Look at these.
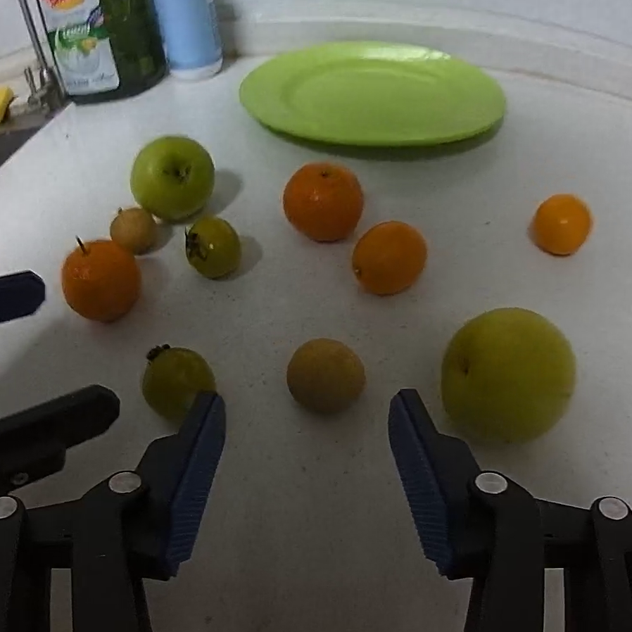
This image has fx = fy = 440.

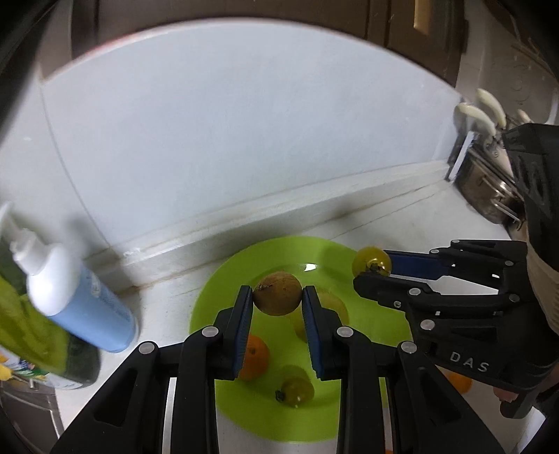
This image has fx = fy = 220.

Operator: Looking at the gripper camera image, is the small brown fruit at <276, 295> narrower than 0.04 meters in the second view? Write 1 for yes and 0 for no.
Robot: 1
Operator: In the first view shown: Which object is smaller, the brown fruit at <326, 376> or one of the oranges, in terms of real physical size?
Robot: the brown fruit
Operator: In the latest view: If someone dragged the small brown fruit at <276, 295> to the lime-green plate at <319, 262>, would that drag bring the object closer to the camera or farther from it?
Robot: farther
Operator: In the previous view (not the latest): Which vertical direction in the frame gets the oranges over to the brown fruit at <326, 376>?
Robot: down
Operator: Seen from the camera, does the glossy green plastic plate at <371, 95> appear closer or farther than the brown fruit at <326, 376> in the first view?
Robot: farther
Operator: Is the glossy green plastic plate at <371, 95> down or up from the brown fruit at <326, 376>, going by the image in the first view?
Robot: up
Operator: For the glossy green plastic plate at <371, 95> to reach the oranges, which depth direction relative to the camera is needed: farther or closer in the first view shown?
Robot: closer
